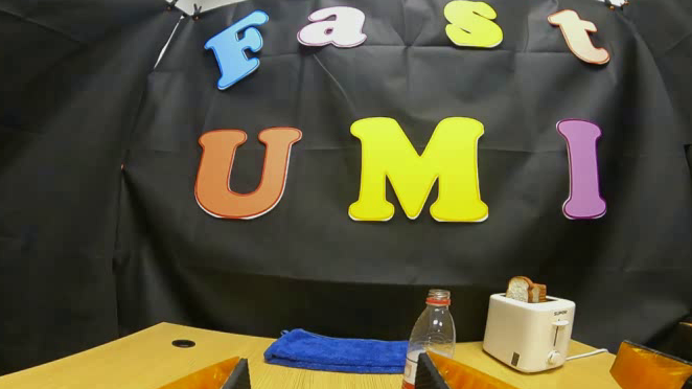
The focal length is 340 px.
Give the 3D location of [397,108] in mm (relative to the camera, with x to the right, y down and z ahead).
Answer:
(132, -252, 815)

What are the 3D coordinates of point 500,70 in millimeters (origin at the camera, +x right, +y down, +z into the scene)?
(425, -397, 786)

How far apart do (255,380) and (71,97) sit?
0.94 m

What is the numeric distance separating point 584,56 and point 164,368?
132.8cm

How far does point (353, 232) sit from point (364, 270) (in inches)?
4.02

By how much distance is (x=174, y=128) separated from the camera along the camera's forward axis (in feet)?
2.95

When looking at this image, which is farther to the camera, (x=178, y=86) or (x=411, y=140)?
(x=178, y=86)

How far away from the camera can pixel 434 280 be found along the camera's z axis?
0.70m

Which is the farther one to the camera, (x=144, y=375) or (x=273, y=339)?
(x=273, y=339)

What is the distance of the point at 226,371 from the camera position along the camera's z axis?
0.12m

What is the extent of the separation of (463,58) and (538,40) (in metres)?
0.28

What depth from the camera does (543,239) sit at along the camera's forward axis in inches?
26.52

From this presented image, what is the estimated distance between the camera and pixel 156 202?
0.83 meters

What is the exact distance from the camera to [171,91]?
940 millimetres

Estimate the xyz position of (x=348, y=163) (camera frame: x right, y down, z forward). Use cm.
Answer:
(0.7, -8.6, 80.8)

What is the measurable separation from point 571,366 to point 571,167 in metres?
0.52

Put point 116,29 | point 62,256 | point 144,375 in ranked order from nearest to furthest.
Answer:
1. point 144,375
2. point 62,256
3. point 116,29

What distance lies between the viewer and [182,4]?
1079mm

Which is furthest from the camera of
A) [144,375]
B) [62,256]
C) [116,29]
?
[116,29]

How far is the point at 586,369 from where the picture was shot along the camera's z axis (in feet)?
1.38

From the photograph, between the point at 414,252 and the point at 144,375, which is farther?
the point at 414,252

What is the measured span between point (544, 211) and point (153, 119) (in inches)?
45.05

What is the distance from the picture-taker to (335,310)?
0.72 meters
